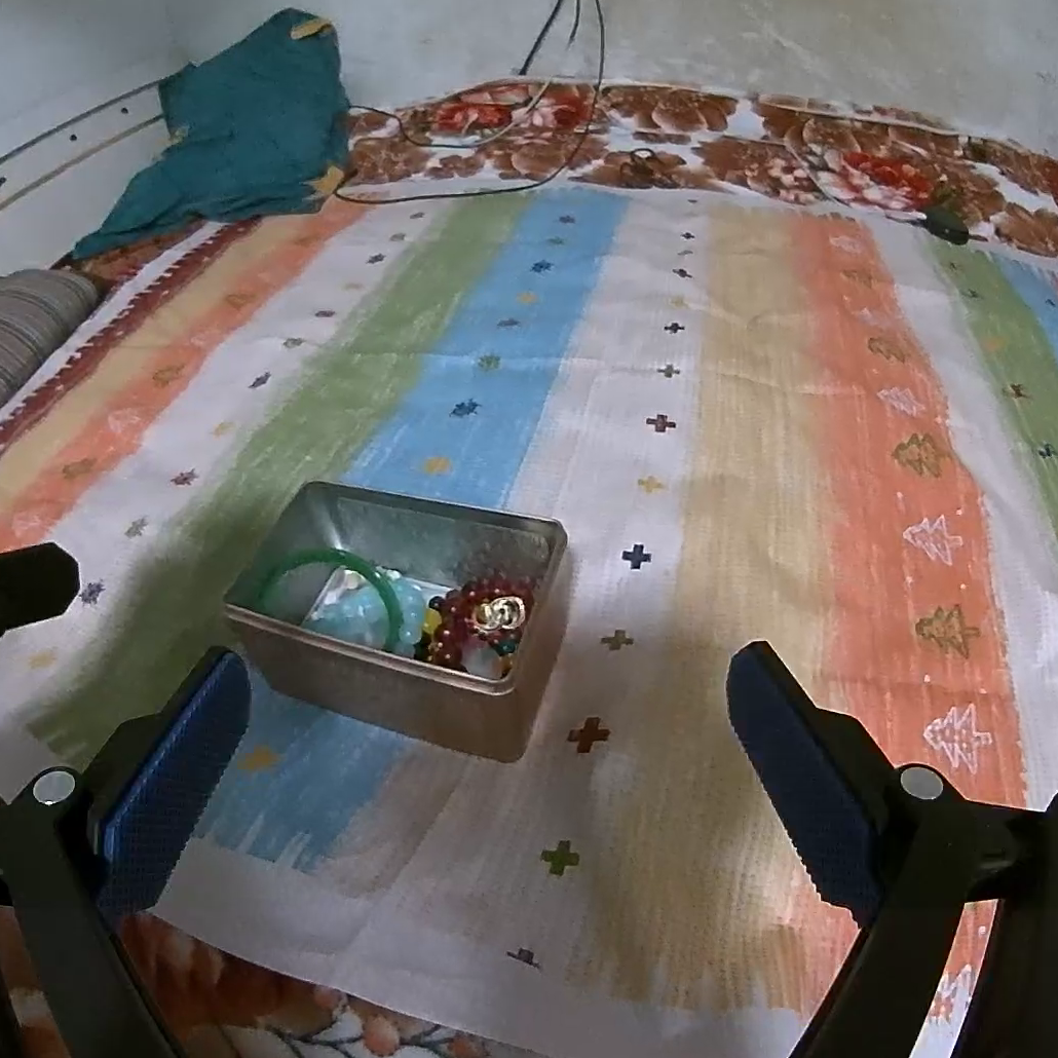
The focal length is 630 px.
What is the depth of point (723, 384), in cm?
44.0
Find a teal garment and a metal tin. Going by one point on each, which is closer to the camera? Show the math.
Teal garment: pixel (257, 119), depth ≈ 89.1 cm
Metal tin: pixel (435, 541), depth ≈ 32.6 cm
Depths: 32.6 < 89.1
Closer to the camera: metal tin
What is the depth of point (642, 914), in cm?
19.9
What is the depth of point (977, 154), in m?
0.70
